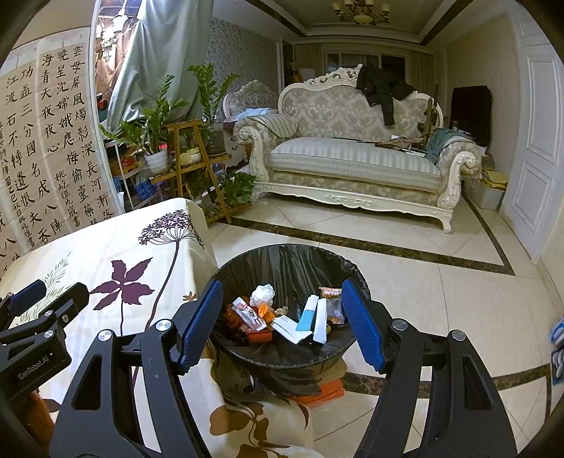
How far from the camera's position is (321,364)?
25.9 centimetres

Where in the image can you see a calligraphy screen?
(46, 141)

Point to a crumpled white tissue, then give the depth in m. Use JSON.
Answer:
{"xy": [263, 294], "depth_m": 0.395}

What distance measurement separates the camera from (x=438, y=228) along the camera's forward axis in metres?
1.37

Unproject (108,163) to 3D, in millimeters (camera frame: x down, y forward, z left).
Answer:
(-348, 858, 949)

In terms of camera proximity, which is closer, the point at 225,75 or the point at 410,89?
the point at 410,89

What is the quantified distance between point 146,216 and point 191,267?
24.5 centimetres

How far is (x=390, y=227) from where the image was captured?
1426 mm

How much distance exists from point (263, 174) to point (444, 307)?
5.035ft

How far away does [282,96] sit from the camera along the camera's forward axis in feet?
6.57

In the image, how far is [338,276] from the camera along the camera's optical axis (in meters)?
0.40

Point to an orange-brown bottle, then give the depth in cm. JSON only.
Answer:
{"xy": [257, 336], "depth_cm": 33.1}

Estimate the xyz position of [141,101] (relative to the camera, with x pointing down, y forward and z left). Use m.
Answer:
(-0.855, 1.060, 0.960)

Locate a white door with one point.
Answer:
(536, 141)

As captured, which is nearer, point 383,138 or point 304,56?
point 383,138

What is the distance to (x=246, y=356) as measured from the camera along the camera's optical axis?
246 millimetres

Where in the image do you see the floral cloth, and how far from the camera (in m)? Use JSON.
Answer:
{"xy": [106, 254], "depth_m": 0.318}

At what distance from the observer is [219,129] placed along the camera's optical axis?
128.3cm

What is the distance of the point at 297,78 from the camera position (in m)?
4.19

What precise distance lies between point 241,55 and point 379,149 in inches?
122.91

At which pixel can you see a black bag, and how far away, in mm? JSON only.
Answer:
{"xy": [293, 261], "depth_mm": 439}

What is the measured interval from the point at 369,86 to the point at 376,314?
2105mm

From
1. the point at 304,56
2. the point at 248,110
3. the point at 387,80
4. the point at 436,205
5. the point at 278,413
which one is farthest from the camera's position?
the point at 304,56
